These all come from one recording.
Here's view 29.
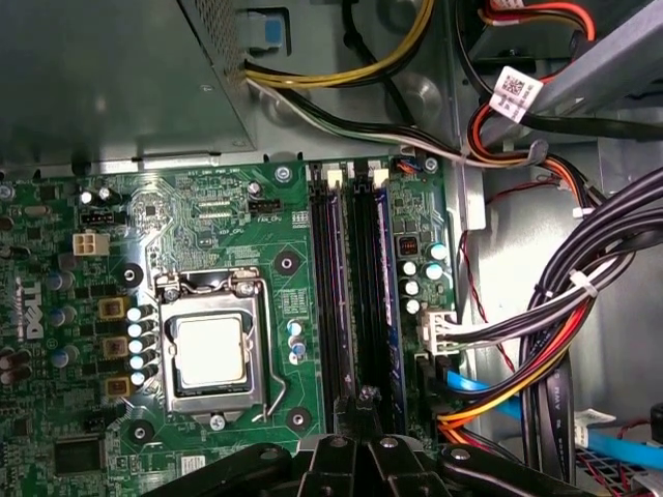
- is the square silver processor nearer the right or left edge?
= left
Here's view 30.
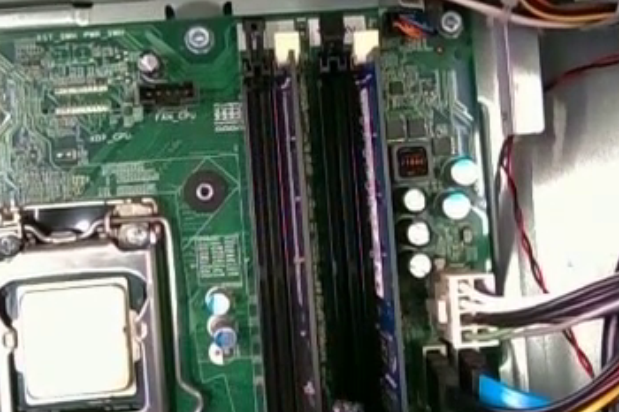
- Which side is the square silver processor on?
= left
